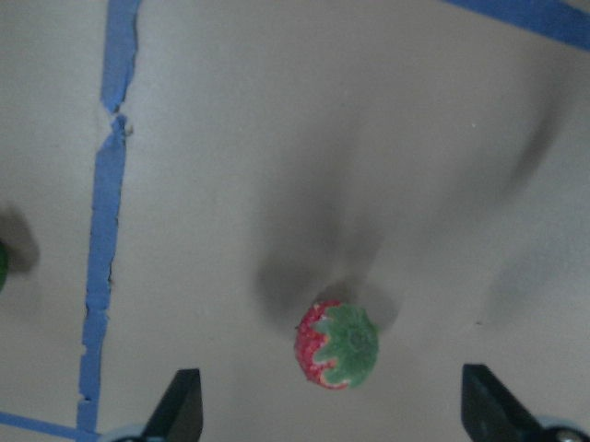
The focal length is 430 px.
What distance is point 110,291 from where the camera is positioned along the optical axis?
0.172 m

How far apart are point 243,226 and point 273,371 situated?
0.243 feet

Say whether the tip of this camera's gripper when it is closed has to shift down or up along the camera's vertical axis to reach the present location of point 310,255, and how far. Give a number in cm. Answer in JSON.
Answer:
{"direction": "up", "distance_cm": 4.5}

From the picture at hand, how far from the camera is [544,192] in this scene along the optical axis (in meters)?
0.145

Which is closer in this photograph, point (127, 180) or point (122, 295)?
point (127, 180)

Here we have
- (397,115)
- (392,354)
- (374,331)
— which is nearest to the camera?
(397,115)

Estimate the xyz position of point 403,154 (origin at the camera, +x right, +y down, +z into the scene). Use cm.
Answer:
(3.5, -2.2, 14.0)

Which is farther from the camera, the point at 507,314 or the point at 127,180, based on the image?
the point at 507,314

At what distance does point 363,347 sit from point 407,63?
95mm

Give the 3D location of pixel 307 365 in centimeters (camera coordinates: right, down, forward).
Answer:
(0.4, 5.0, 15.0)

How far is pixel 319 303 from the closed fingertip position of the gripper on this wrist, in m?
0.027

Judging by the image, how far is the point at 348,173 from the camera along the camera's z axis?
0.472 feet

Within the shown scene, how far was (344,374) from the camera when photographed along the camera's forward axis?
0.484 ft

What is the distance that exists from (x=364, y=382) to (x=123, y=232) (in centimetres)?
12.1

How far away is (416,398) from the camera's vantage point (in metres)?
0.196

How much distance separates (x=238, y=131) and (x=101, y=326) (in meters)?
0.106

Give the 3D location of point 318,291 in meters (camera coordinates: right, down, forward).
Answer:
(0.009, 0.027, 0.169)

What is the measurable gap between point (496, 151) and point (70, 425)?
23.0cm

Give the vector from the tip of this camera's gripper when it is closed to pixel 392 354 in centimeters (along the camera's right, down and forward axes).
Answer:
(2.9, -0.1, 2.3)

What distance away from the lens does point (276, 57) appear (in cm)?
12.7

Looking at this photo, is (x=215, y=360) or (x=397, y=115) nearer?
(x=397, y=115)

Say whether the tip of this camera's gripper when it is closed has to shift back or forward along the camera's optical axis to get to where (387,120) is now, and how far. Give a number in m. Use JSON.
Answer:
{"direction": "back", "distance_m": 0.026}

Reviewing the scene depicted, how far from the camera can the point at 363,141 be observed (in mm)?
138

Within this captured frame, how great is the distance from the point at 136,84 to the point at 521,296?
0.158 meters

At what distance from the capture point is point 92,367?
193 millimetres

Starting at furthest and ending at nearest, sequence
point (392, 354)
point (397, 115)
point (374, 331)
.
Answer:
point (392, 354)
point (374, 331)
point (397, 115)

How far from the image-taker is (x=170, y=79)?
131mm
